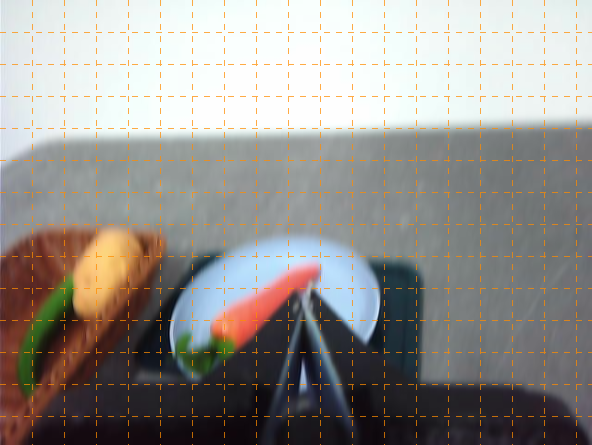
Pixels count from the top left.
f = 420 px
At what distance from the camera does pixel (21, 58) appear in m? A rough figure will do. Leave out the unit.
0.87

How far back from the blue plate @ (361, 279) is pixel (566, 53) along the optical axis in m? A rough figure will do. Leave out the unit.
0.21

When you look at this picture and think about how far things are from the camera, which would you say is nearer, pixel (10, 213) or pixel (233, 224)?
pixel (233, 224)

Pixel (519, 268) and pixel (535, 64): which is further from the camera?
pixel (535, 64)

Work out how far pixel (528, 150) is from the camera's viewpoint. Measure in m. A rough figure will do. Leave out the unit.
0.63

